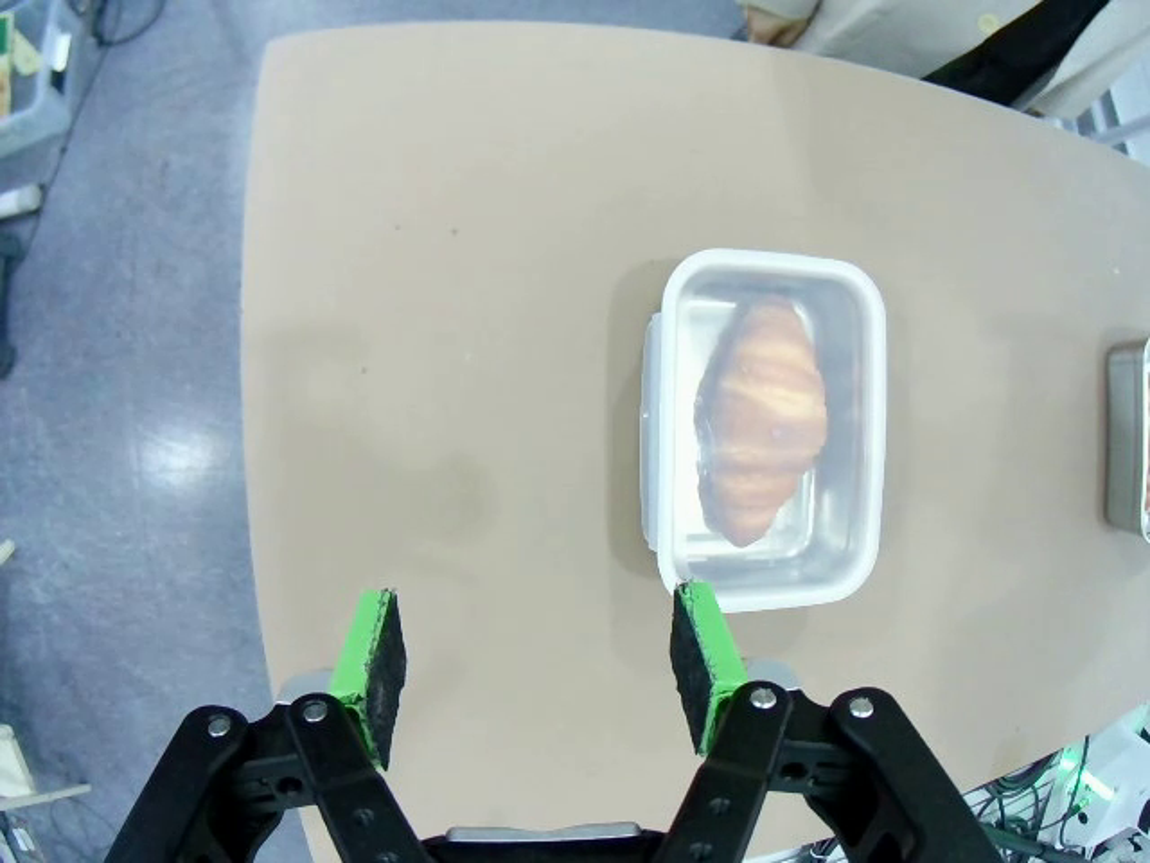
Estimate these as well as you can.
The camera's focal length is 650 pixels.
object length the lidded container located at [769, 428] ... 20.8 cm.
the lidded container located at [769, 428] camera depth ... 38.2 cm.
